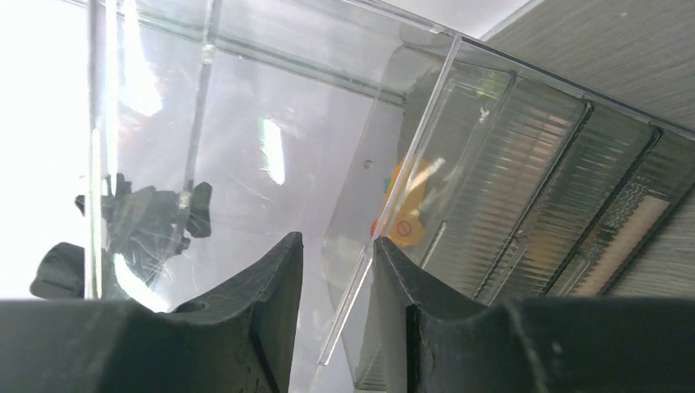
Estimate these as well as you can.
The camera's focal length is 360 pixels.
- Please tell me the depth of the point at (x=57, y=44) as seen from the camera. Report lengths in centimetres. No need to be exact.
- 60 centimetres.
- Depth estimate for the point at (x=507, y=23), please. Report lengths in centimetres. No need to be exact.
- 45 centimetres.
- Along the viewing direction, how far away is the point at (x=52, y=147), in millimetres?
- 593 millimetres.
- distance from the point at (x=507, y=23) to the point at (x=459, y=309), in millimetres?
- 495 millimetres.
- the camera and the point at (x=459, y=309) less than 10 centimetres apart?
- Yep.
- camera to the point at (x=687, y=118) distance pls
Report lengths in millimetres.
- 236 millimetres.
